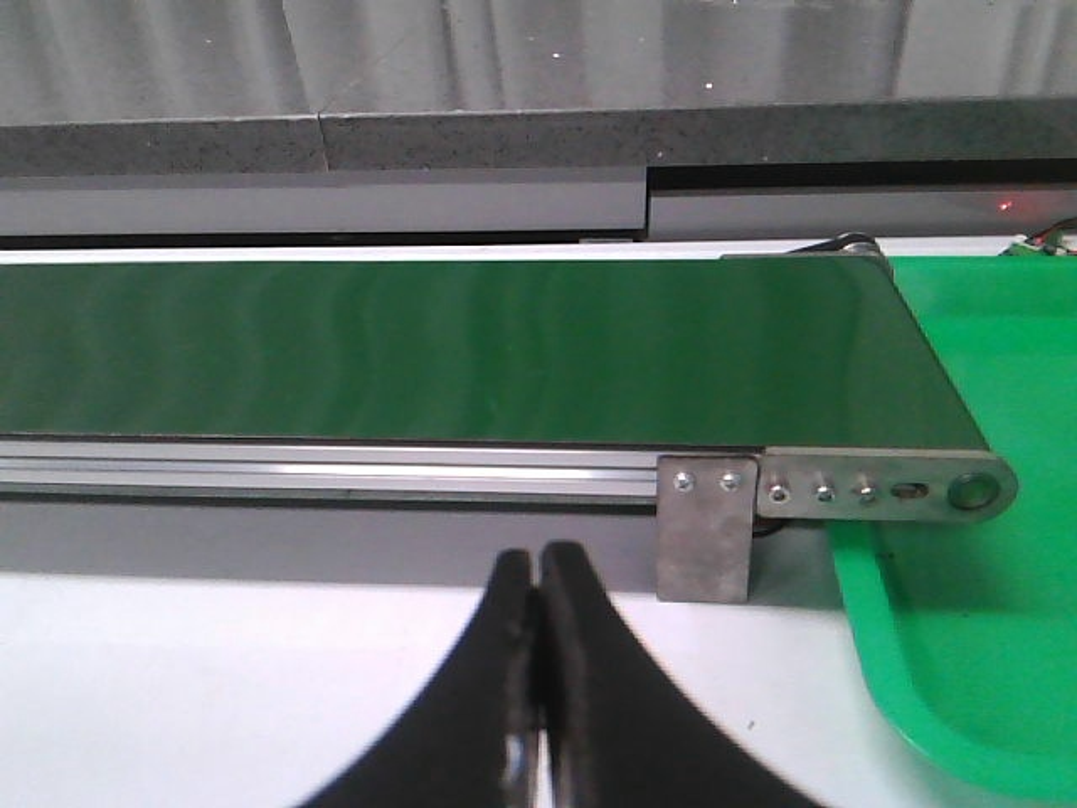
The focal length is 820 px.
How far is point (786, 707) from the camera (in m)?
0.277
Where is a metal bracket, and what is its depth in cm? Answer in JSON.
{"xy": [704, 492], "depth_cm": 28.6}
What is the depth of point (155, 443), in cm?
30.8
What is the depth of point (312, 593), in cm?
33.6
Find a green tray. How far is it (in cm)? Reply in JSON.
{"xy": [963, 613], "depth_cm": 29.9}
